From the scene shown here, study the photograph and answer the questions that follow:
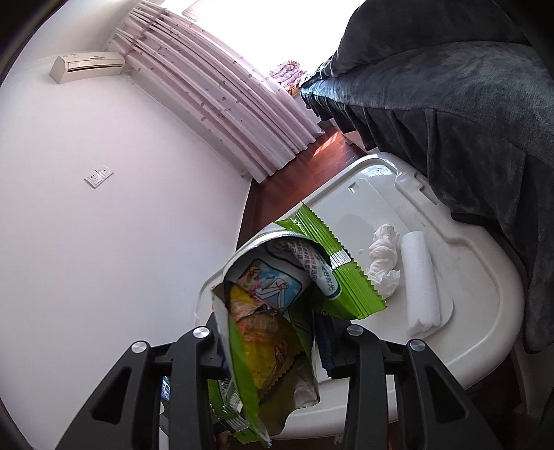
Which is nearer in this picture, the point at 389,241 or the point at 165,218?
the point at 389,241

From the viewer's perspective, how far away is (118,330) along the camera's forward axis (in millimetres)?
544

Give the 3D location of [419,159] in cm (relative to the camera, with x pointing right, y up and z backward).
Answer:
(21.9, 12.8, -26.5)

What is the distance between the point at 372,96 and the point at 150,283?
95.7 centimetres

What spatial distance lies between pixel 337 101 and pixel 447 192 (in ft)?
1.423

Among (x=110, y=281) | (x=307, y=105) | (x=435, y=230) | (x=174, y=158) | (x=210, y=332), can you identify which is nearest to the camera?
(x=210, y=332)

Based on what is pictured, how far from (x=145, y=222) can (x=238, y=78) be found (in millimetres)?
1443

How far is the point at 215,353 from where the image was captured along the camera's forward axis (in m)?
0.073

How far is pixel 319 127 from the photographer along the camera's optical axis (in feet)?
5.914

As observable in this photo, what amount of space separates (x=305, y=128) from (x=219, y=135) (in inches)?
31.76

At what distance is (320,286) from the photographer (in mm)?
83

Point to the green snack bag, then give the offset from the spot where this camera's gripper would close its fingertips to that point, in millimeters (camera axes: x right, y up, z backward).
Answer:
(277, 312), offset (-2, 7, 43)

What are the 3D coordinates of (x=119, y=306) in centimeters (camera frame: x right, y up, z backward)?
(-59.3, -24.3, -59.7)

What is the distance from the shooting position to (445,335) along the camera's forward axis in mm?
145

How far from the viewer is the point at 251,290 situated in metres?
0.085

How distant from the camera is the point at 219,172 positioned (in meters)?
1.728

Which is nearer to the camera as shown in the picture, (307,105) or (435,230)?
(435,230)

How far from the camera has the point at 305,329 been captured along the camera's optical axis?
0.297 feet
